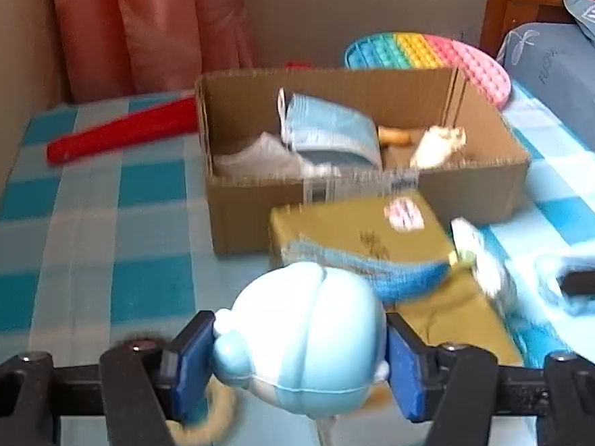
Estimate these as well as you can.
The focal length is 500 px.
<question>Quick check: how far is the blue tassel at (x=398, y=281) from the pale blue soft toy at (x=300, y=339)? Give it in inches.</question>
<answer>About 4.7 inches, straight-line.</answer>
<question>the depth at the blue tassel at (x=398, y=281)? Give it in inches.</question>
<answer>9.3 inches from the camera.</answer>
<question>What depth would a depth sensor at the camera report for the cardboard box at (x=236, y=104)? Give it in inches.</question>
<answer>It's 16.0 inches away.</answer>
